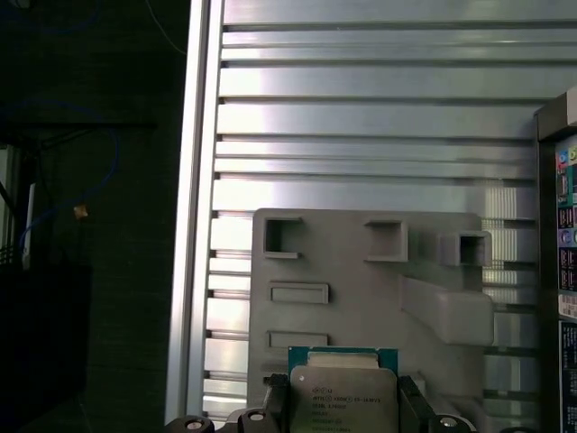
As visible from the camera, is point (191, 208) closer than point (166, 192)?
Yes

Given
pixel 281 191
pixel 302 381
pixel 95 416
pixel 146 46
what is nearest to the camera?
pixel 302 381

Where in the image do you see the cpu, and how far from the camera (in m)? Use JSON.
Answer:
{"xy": [343, 393], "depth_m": 0.127}

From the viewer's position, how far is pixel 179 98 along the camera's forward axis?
1243 millimetres

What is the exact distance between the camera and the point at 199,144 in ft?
1.229

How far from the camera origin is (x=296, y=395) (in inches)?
5.07

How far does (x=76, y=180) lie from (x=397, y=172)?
1.244 metres

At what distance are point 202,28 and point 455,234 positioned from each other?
0.327 m

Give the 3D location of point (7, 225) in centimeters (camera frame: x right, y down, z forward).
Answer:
(-87.5, 1.6, 109.6)

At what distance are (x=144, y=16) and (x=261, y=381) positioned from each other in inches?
54.70

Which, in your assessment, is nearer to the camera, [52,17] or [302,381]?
[302,381]

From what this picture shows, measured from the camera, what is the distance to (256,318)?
1.122 ft

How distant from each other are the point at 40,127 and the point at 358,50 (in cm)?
118.5

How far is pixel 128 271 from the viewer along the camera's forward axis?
3.958 ft

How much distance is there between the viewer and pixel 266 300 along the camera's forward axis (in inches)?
13.47

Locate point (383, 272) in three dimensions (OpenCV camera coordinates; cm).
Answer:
(8.9, 4.9, 33.6)

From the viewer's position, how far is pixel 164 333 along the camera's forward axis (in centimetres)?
117.9

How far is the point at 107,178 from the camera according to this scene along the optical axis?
123.8cm
